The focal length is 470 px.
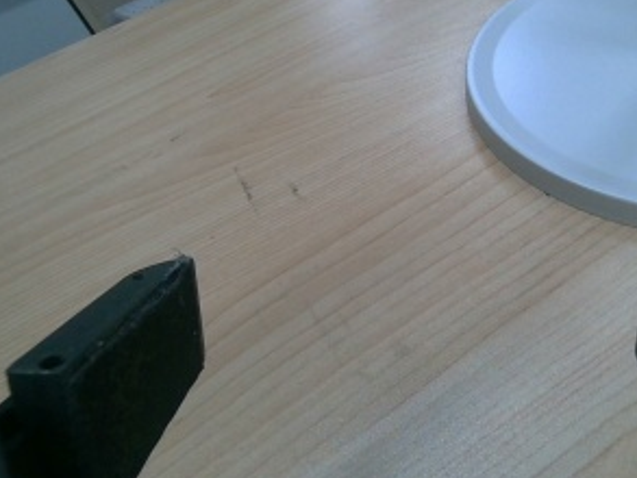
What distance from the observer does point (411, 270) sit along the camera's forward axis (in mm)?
189

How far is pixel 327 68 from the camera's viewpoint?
11.76 inches

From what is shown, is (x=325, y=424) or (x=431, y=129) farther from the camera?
(x=431, y=129)

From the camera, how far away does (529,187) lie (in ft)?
0.646

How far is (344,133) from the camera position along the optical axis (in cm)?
25.5

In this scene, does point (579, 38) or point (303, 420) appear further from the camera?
point (579, 38)

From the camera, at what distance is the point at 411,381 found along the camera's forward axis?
0.161 m

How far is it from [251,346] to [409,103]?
154 millimetres

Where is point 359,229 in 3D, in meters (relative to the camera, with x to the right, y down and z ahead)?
(0.019, -0.004, 0.210)

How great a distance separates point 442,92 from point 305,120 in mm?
78

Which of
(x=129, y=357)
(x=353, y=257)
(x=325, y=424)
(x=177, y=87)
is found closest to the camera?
(x=129, y=357)

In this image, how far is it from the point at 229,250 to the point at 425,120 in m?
0.119

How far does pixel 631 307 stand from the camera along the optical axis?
15.2 centimetres

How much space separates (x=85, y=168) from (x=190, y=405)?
185mm

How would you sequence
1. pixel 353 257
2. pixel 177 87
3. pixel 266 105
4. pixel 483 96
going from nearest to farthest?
pixel 353 257 < pixel 483 96 < pixel 266 105 < pixel 177 87

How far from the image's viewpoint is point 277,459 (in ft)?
0.520

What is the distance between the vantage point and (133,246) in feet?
0.806

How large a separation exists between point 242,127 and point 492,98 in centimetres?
14.2

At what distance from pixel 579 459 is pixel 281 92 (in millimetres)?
248

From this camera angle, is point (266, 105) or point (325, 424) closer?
point (325, 424)

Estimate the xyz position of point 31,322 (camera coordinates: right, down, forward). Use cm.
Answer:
(-13.3, 3.9, 23.3)

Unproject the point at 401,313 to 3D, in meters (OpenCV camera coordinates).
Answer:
(0.032, 0.029, 0.178)

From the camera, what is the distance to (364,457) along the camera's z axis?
15.0cm
